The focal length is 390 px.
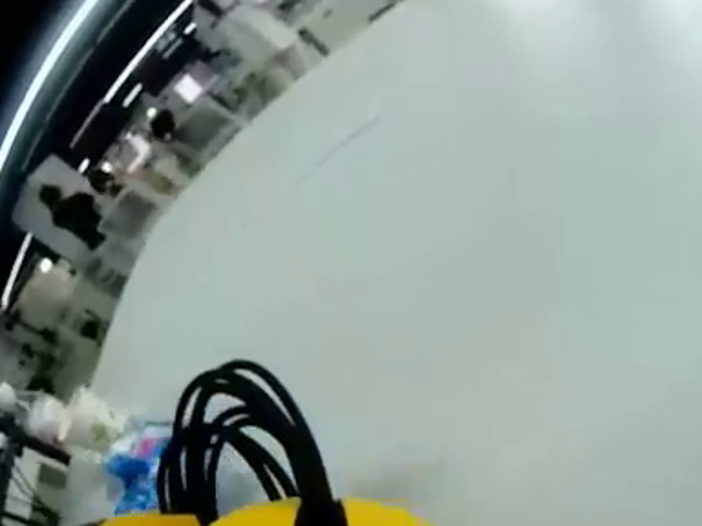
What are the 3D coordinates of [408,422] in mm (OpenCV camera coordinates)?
(29, 77, 176)

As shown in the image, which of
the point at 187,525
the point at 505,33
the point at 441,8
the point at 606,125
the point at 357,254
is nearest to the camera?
the point at 187,525

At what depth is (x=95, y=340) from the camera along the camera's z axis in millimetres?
3406

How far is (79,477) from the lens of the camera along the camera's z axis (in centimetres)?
42.0

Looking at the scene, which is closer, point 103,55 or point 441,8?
point 441,8

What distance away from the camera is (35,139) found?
10.115 ft

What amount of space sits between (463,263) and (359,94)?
0.40m

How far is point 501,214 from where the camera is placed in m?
0.22

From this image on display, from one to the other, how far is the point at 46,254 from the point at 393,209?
483.5cm

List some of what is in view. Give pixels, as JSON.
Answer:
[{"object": "cable", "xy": [238, 444]}]

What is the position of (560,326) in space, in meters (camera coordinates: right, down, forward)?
(0.096, 0.025, 0.156)

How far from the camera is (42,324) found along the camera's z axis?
10.831 feet

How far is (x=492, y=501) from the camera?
0.13 meters

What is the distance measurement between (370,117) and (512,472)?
0.40 meters

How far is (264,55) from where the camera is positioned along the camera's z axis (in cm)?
231.3

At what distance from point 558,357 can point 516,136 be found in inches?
6.72

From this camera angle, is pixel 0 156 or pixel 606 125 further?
pixel 0 156

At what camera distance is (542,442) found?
0.426ft
